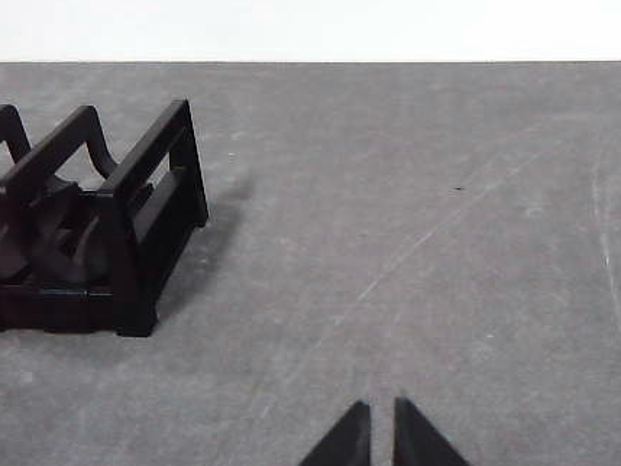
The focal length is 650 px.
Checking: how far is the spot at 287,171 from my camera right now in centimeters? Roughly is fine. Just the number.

48

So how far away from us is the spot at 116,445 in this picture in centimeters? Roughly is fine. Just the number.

27

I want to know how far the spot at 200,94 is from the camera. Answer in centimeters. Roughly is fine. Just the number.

63

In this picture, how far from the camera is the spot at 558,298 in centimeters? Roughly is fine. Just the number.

34

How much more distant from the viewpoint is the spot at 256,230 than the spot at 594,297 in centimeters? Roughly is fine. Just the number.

8

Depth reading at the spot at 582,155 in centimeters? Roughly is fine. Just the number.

49

